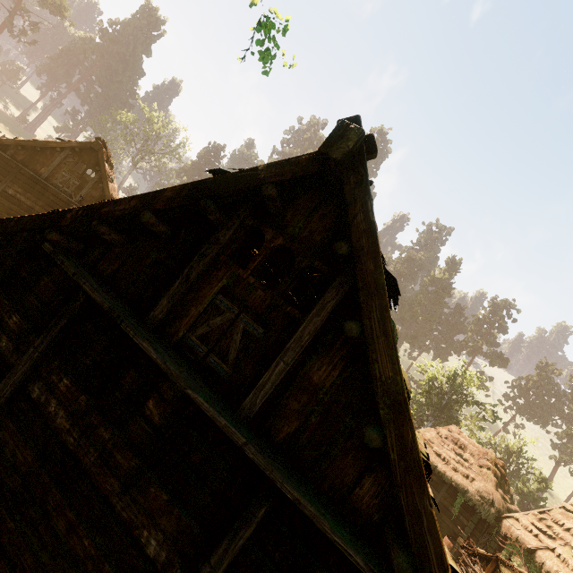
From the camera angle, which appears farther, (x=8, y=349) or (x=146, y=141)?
(x=146, y=141)

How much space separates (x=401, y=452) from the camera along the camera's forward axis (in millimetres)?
3068

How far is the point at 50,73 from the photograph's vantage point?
66.8m

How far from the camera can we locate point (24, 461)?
4145 mm

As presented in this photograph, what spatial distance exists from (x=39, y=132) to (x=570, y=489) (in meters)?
171

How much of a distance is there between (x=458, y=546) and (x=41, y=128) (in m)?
111

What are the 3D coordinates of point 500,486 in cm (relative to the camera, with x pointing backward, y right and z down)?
(-1889, 1414, 1319)

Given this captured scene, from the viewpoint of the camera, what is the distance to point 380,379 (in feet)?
10.8

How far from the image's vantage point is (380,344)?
11.1ft

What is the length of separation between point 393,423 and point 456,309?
226 ft

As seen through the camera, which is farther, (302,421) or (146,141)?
(146,141)

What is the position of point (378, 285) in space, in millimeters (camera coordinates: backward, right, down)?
(-3549, 1137, -17)

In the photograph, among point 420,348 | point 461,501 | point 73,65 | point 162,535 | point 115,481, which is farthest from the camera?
point 73,65

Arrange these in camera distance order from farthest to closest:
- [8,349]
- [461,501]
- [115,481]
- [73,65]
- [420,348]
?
[73,65] > [420,348] > [461,501] > [8,349] > [115,481]

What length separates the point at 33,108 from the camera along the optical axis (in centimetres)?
7925

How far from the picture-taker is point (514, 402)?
53.9 metres

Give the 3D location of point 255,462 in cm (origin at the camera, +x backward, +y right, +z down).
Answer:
(-339, -37, 208)

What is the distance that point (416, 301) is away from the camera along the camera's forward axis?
61.5 meters

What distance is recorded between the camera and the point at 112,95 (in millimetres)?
69812

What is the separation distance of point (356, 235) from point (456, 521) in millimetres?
22954

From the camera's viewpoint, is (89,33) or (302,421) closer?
(302,421)

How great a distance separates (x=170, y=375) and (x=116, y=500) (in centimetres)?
173

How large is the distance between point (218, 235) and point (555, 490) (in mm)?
112065
